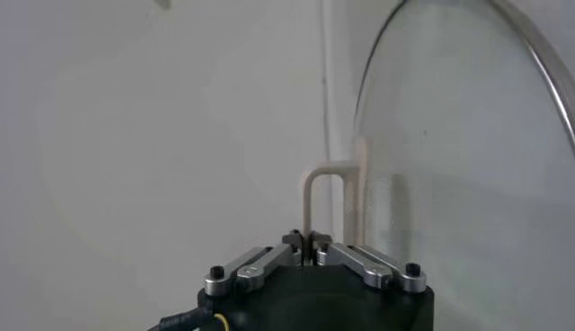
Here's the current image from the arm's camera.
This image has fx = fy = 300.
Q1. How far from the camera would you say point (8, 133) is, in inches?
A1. It's about 21.6 inches away.

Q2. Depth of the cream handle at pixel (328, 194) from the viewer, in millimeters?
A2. 572 millimeters.

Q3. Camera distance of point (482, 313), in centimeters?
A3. Depth: 13.9 centimeters.

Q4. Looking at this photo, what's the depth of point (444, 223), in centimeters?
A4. About 16.5 centimeters.

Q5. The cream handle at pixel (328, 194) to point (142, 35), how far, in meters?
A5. approx 0.451 meters

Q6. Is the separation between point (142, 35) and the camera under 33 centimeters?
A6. No

